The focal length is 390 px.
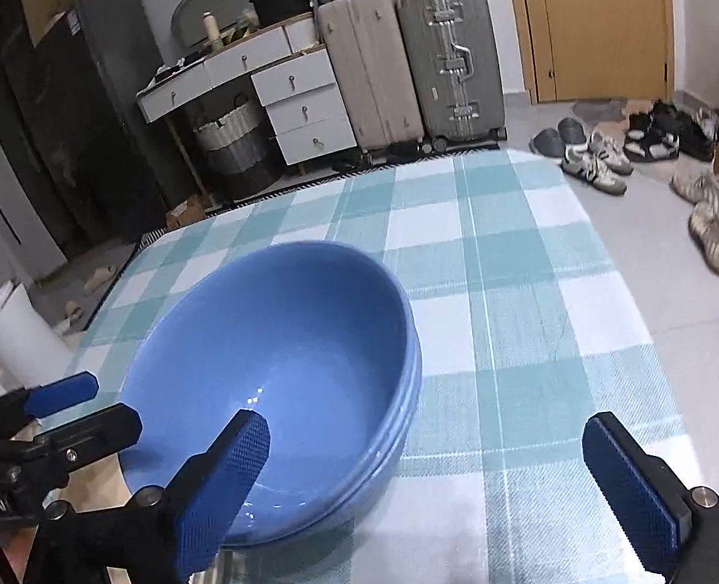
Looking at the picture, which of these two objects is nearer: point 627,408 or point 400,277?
point 627,408

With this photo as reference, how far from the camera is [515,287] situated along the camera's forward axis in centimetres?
31.8

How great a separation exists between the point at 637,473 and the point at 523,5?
2.52 meters

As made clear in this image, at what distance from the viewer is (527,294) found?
1.009ft

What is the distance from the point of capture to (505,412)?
23.9 centimetres

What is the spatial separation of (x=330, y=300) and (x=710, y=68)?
2.51 m

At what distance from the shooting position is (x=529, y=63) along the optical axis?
6.226 ft

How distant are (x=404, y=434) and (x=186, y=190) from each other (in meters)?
2.48

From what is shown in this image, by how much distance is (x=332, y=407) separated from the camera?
24.0 cm

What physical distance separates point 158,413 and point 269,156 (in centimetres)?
204.4

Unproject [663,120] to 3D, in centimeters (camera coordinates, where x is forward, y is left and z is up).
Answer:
(122.8, -134.8, 83.1)

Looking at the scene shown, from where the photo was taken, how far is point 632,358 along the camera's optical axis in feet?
0.74

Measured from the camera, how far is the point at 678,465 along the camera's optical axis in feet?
0.52

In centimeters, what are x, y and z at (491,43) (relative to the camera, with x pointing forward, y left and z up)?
(137.6, -53.2, 111.5)

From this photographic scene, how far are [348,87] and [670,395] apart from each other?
179.7 cm

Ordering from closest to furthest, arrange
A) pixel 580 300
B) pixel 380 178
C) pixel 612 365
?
pixel 612 365 → pixel 580 300 → pixel 380 178

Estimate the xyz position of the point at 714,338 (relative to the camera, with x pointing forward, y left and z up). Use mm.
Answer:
(635, -854, -107)

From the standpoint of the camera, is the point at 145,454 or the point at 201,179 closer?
the point at 145,454

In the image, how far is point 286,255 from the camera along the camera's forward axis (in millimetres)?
255

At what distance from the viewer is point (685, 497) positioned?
0.166 ft

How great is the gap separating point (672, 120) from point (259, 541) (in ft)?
6.58

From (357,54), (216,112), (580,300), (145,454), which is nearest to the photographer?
(145,454)

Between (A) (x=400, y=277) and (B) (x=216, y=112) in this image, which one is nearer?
(A) (x=400, y=277)
